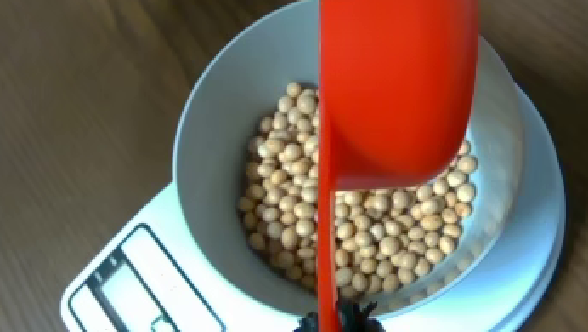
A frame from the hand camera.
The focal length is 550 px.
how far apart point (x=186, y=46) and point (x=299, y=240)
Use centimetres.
16
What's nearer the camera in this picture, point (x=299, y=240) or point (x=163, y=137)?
point (x=299, y=240)
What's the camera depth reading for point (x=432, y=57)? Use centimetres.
10
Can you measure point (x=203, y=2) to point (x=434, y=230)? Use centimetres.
21
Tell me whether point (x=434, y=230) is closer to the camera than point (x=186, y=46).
yes
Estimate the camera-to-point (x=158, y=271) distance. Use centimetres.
26
